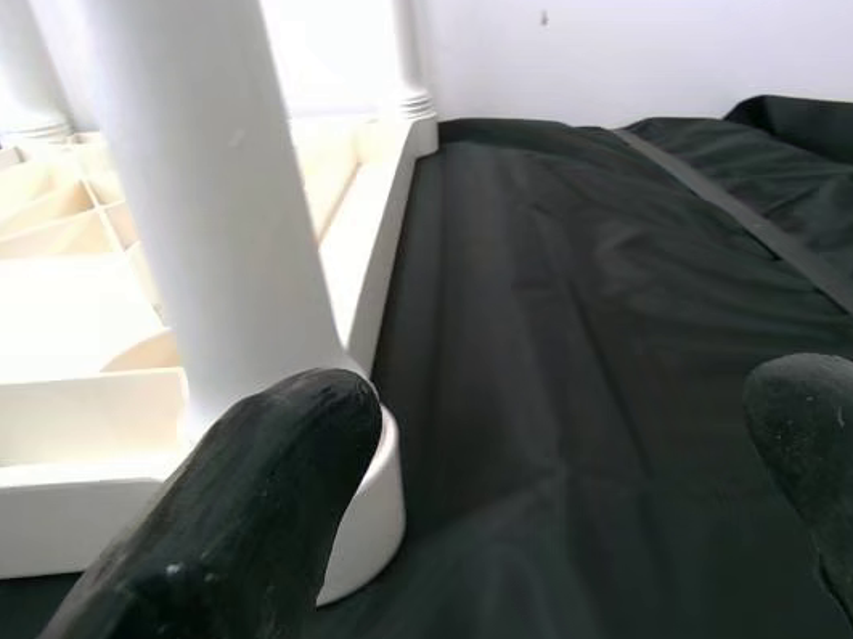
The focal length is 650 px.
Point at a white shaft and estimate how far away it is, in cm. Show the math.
Location: (187, 100)
Edges: (125, 187), (288, 139)
Apparent size = sqrt((288 - 125)**2 + (187 - 139)**2) = 170 px
True size ~ 3.3 cm
Distance = focal length * true size / apparent size = 650 * 3.3 / 170 = 12.6 cm
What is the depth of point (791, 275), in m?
0.33
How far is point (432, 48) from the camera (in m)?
0.62
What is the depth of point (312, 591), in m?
0.08
